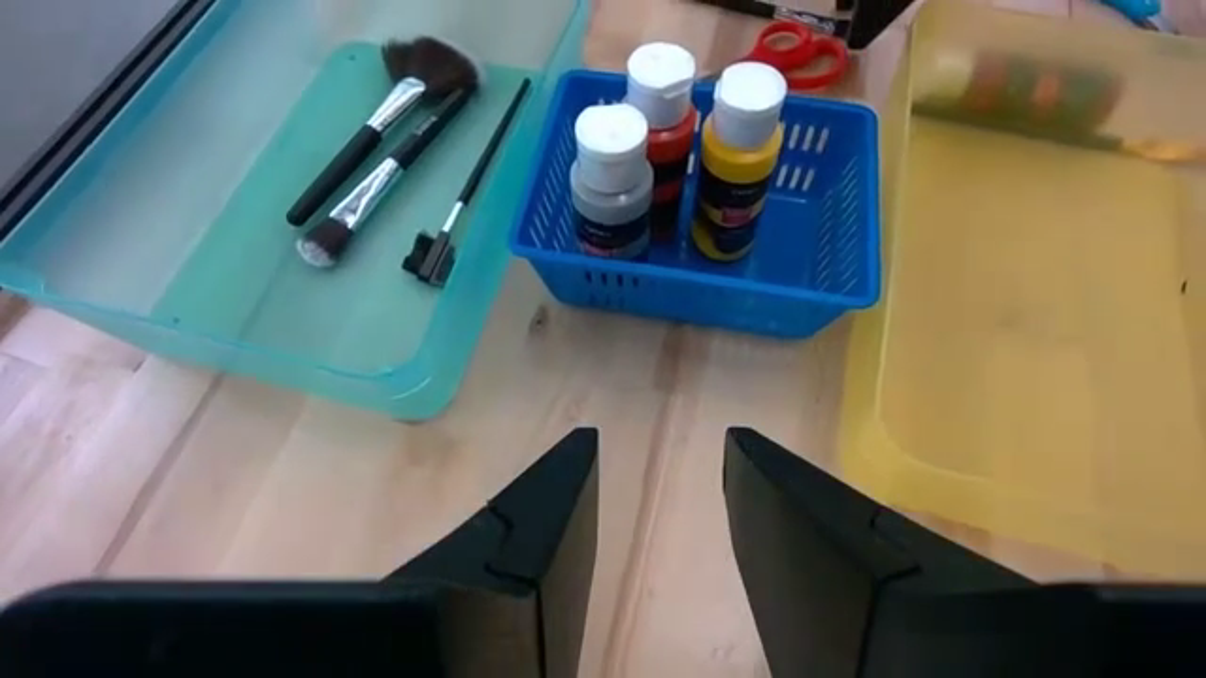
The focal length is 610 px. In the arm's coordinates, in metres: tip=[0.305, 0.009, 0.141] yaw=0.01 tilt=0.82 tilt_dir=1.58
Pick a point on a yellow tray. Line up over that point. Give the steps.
Yellow tray: pixel (1024, 413)
Going straight down, the gripper lands at: (638, 568)
Error right in the image ≈ 0.179 m
Error up in the image ≈ 0.065 m
Image right, in the arm's axes = (cos(yaw), sin(yaw)) = (cos(0.01), sin(0.01)) = (1.000, 0.010)
Image up, in the arm's axes = (-sin(yaw), cos(yaw)) = (-0.010, 1.000)
Move = error right × image right + error up × image up = 0.179 × (1.000, 0.010) + 0.065 × (-0.010, 1.000) = (0.178, 0.067) m
Goal = tip + move = (0.305, 0.009) + (0.178, 0.067) = (0.483, 0.076) m
Length of the move = √(0.178² + 0.067²) = 0.190 m
Lined up to begin with (within 0.02 m)? 0.190 ≥ 0.02, so no
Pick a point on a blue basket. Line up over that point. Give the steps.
Blue basket: pixel (801, 300)
Going straight down, the gripper lands at: (638, 568)
Error right in the image ≈ 0.066 m
Error up in the image ≈ 0.094 m
Image right, in the arm's axes = (cos(yaw), sin(yaw)) = (cos(0.01), sin(0.01)) = (1.000, 0.010)
Image up, in the arm's axes = (-sin(yaw), cos(yaw)) = (-0.010, 1.000)
Move = error right × image right + error up × image up = 0.066 × (1.000, 0.010) + 0.094 × (-0.010, 1.000) = (0.065, 0.095) m
Goal = tip + move = (0.305, 0.009) + (0.065, 0.095) = (0.370, 0.104) m
Length of the move = √(0.065² + 0.095²) = 0.115 m
Lined up to begin with (within 0.02 m)? 0.115 ≥ 0.02, so no
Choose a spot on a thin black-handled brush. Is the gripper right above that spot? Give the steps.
Thin black-handled brush: pixel (428, 262)
Going straight down, the gripper lands at: (638, 568)
Error right in the image ≈ -0.103 m
Error up in the image ≈ 0.147 m
Image right, in the arm's axes = (cos(yaw), sin(yaw)) = (cos(0.01), sin(0.01)) = (1.000, 0.010)
Image up, in the arm's axes = (-sin(yaw), cos(yaw)) = (-0.010, 1.000)
Move = error right × image right + error up × image up = -0.103 × (1.000, 0.010) + 0.147 × (-0.010, 1.000) = (-0.104, 0.146) m
Goal = tip + move = (0.305, 0.009) + (-0.104, 0.146) = (0.201, 0.155) m
Length of the move = √((-0.104)² + 0.146²) = 0.179 m
Lined up (within 0.02 m)? 0.179 ≥ 0.02, so no
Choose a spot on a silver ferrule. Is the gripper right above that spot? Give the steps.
Silver ferrule: pixel (407, 91)
Going straight down, the gripper lands at: (638, 568)
Error right in the image ≈ -0.129 m
Error up in the image ≈ 0.266 m
Image right, in the arm's axes = (cos(yaw), sin(yaw)) = (cos(0.01), sin(0.01)) = (1.000, 0.010)
Image up, in the arm's axes = (-sin(yaw), cos(yaw)) = (-0.010, 1.000)
Move = error right × image right + error up × image up = -0.129 × (1.000, 0.010) + 0.266 × (-0.010, 1.000) = (-0.132, 0.265) m
Goal = tip + move = (0.305, 0.009) + (-0.132, 0.265) = (0.173, 0.274) m
Length of the move = √((-0.132)² + 0.265²) = 0.296 m
Lined up (within 0.02 m)? 0.296 ≥ 0.02, so no
